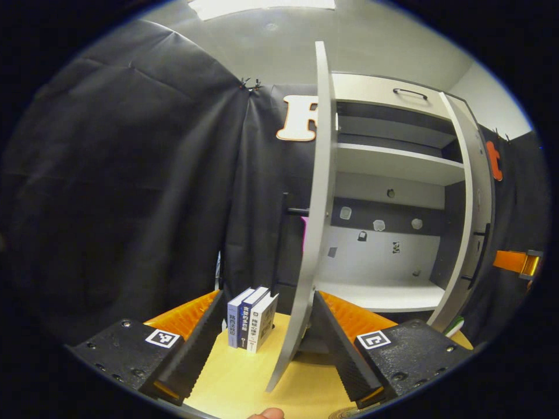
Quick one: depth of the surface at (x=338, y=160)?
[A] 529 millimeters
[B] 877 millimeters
[A]
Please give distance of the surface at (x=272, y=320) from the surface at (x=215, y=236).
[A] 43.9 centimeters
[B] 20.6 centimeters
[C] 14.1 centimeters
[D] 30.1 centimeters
[A]
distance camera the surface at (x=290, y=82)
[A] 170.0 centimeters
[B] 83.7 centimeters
[B]
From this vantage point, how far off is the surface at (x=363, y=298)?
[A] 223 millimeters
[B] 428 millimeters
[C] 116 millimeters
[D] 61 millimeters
[B]
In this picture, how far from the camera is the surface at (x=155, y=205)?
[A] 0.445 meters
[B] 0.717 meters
[A]
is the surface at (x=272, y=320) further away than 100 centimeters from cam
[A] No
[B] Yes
[A]
